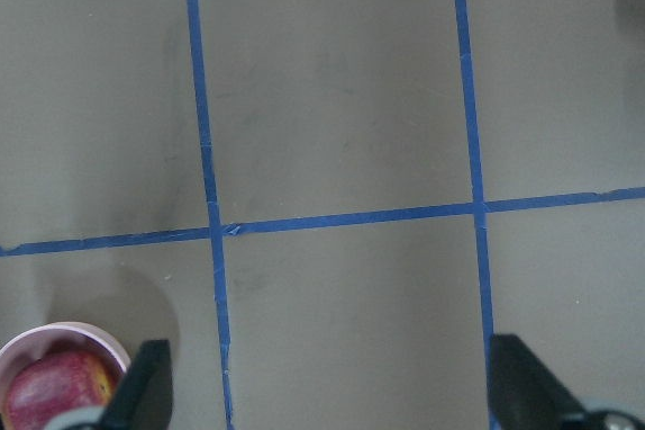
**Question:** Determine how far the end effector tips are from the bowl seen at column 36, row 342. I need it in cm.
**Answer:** 36.7

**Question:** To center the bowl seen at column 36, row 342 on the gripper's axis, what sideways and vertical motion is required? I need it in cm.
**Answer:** 22.5 to the left and 12.2 down

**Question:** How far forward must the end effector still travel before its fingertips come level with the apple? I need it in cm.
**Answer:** 22.9

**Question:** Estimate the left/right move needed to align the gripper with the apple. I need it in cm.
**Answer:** 18.7 to the left

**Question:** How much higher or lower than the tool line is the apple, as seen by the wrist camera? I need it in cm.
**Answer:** 13.8 down

